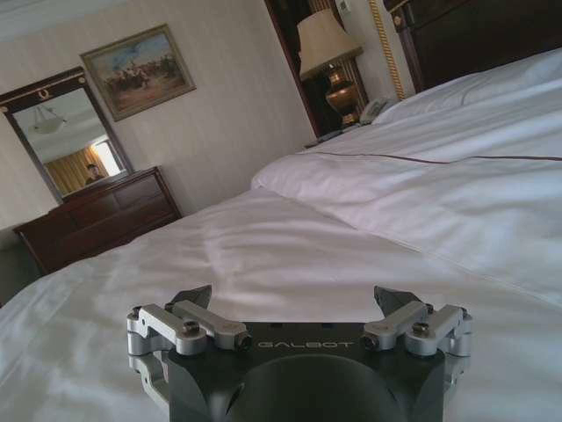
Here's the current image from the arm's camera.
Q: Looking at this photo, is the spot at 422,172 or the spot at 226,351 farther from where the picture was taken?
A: spot at 422,172
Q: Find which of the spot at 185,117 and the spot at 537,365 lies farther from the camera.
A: spot at 185,117
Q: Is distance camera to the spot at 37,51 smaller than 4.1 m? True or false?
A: True
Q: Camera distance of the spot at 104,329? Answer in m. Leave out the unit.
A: 0.608
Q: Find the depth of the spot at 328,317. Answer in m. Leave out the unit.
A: 0.397
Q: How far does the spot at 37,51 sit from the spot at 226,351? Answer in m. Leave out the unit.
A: 3.684
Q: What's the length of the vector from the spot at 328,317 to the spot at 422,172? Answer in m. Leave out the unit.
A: 0.330
